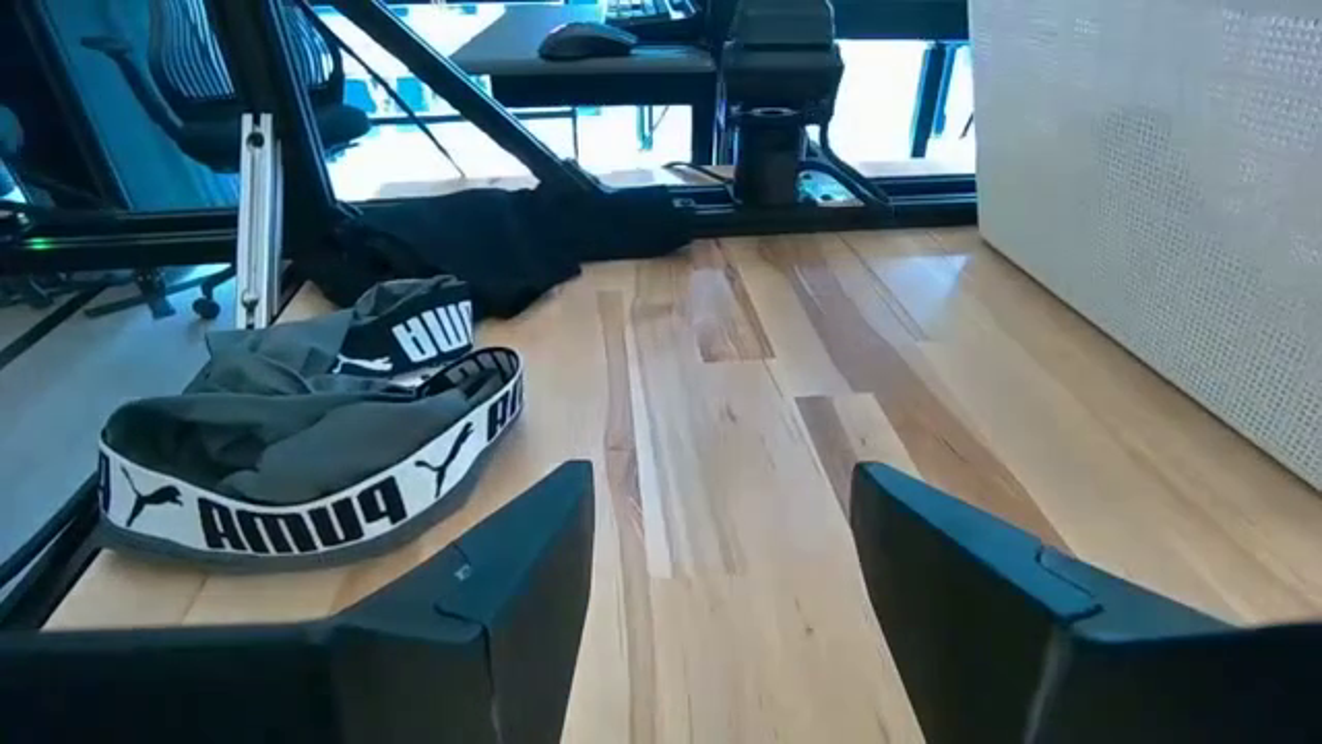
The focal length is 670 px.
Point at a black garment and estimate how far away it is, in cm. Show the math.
Location: (507, 238)
Edge pixels: (300, 265), (685, 242)
Span in pixels = sqrt((685 - 300)^2 + (265 - 242)^2) = 386 px
Physical span ≈ 28.6 cm
Depth = focal length * physical span / span in pixels = 670 * 28.6 / 386 = 49.6 cm
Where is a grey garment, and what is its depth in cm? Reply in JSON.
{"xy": [277, 432], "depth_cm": 25.9}
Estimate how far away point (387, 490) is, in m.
0.264
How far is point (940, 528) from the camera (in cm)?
7.9
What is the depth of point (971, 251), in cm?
52.6
